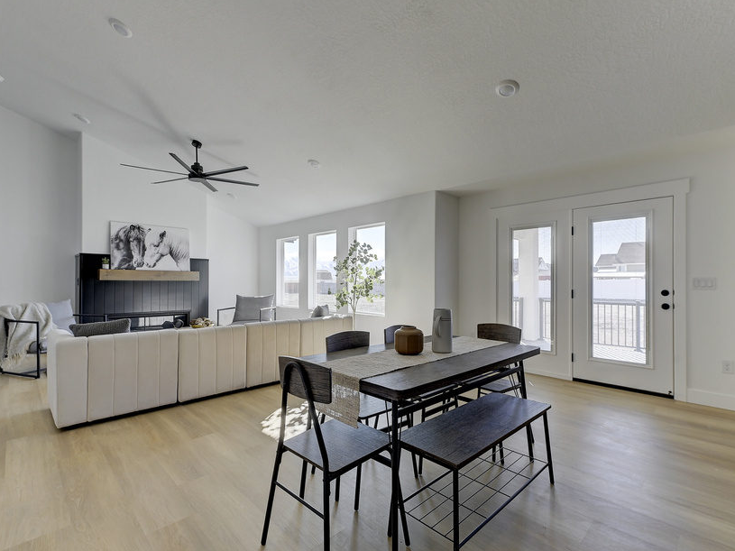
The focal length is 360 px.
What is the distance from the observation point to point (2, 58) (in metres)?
4.06

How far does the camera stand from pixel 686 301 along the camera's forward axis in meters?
3.37

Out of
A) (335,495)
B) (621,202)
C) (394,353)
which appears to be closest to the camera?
(335,495)

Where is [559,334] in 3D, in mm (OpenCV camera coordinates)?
(2214, 678, 4125)

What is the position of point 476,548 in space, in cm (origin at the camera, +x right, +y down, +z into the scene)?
(47, 118, 153)

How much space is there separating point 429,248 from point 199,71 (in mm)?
3158

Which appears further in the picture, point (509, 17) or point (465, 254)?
point (465, 254)

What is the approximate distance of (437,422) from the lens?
1.78m

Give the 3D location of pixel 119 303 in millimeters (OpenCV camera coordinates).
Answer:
(-4006, 456, 5838)

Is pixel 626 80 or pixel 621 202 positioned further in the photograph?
pixel 621 202

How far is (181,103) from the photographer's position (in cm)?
404

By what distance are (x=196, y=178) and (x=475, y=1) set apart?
3536mm

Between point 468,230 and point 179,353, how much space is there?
3.80 meters

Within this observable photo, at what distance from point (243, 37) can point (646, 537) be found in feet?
13.1

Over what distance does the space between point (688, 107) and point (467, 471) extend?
306 cm

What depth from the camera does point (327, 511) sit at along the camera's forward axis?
4.16 feet

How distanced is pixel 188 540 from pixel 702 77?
13.2 feet

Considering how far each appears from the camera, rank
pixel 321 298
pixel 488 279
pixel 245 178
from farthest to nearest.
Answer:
pixel 321 298, pixel 245 178, pixel 488 279

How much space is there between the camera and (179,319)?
625 centimetres

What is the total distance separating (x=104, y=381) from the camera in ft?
9.45

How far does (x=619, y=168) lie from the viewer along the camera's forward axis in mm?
3769

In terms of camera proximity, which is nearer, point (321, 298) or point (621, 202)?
point (621, 202)

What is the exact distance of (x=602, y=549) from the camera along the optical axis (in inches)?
59.4
